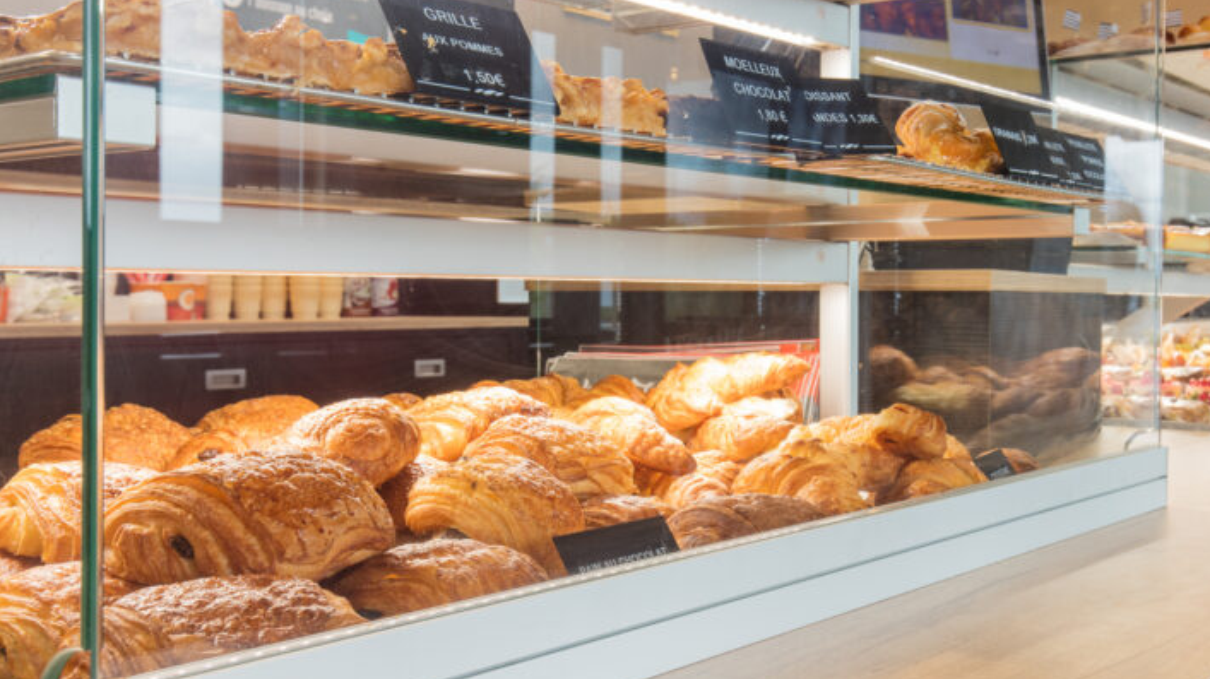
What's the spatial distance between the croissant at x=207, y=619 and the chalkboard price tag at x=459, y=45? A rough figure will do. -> approx. 14 inches
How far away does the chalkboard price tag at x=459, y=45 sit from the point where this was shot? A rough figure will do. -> approx. 40 inches
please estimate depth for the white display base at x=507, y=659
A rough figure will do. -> approx. 38 inches
